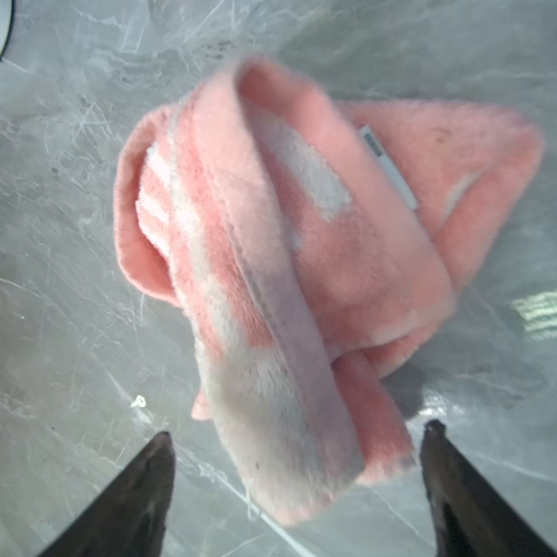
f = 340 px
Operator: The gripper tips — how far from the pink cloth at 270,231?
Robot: 59 millimetres
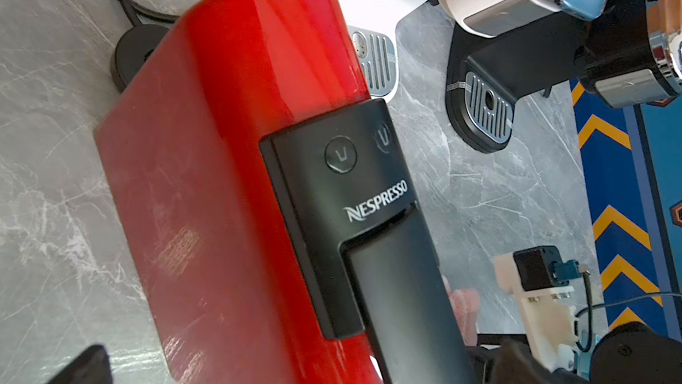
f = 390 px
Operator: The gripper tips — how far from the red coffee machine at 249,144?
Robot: 74 millimetres
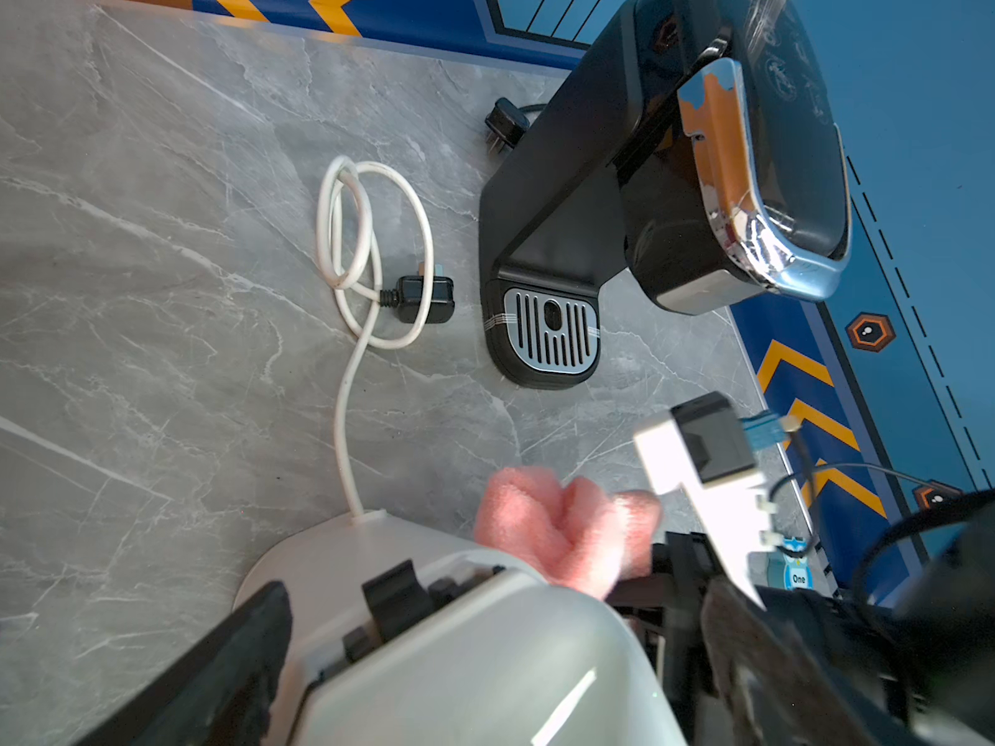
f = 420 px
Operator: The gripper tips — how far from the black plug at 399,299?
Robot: 254 millimetres
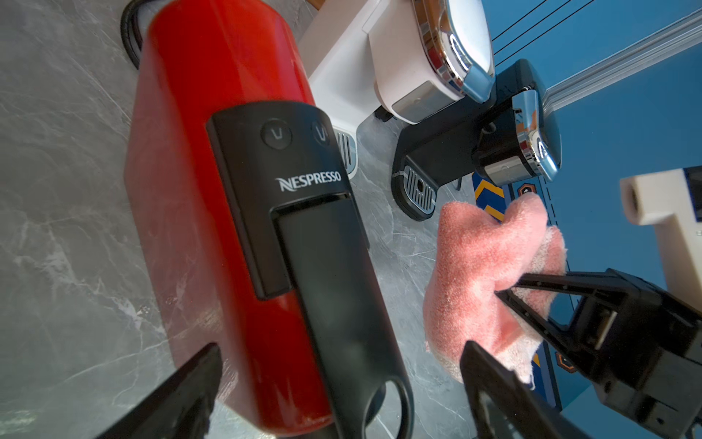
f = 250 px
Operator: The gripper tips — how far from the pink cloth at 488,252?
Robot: 149 millimetres
